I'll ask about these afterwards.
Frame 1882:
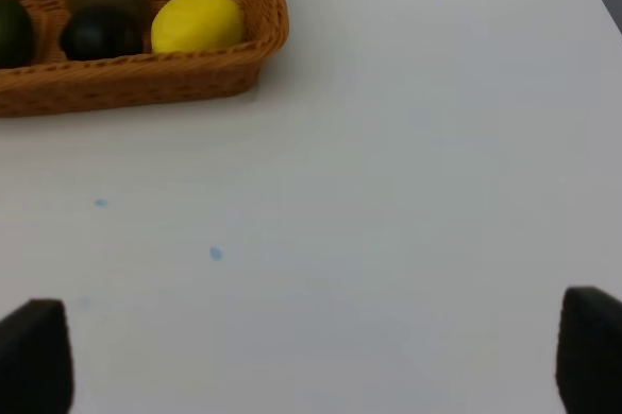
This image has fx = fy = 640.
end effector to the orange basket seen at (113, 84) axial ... 394 mm.
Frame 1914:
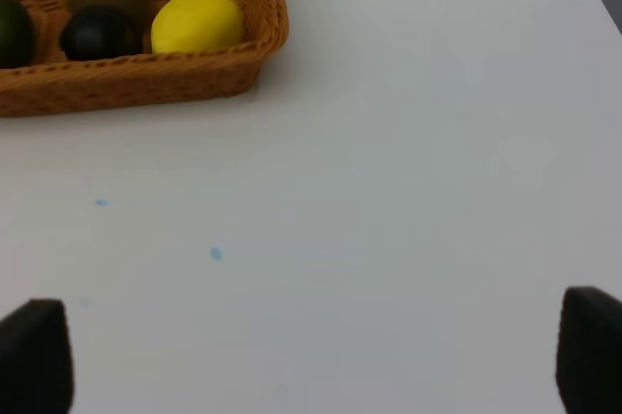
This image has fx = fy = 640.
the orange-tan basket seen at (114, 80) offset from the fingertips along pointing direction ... 377 mm.
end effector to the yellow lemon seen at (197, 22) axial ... 421 mm.
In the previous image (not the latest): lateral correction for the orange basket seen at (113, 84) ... Left.
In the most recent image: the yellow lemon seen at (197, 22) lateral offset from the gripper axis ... Left: 80 mm.
